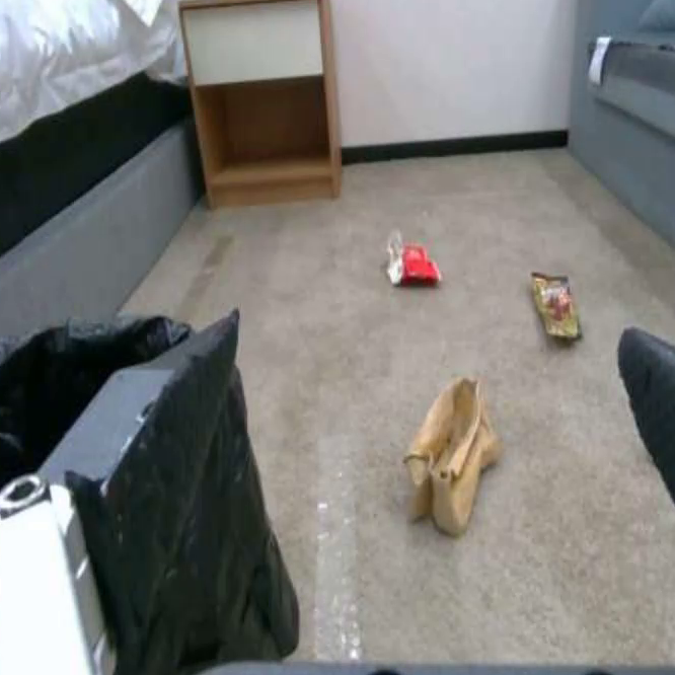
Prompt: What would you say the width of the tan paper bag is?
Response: 9.8 cm.

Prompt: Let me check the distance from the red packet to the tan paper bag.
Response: 48.9 cm.

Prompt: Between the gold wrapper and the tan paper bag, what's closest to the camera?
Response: The tan paper bag.

